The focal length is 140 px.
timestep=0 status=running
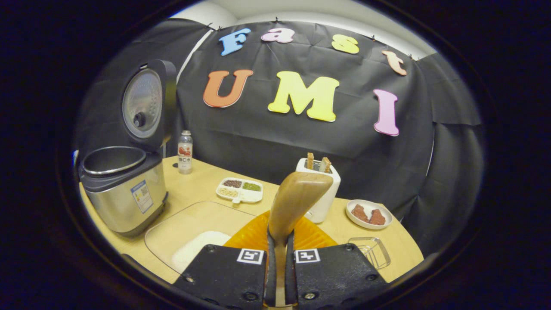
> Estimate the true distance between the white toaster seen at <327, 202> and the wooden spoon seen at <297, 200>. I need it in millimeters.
287
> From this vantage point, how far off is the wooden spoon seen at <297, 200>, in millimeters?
84
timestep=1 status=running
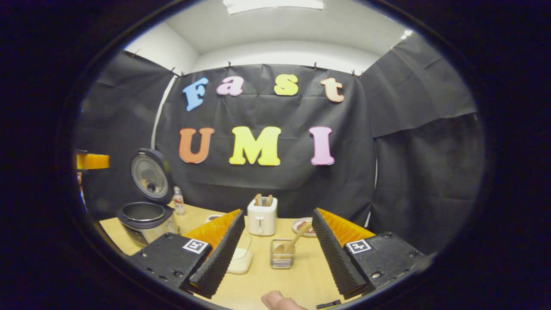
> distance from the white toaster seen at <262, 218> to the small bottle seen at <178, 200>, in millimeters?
507
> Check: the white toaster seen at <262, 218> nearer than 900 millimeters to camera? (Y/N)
Y.
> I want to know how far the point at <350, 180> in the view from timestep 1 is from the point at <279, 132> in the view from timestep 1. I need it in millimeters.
643
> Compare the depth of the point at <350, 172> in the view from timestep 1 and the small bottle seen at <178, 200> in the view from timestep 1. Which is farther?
point at <350, 172> in the view from timestep 1
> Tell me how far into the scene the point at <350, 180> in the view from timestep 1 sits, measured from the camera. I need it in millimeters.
884
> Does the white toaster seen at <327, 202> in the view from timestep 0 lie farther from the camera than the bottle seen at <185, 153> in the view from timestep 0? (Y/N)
N.
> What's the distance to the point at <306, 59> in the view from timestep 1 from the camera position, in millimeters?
1100
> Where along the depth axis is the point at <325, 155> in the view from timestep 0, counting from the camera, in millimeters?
655
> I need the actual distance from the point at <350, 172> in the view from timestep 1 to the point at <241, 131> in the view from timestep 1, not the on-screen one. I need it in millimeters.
857
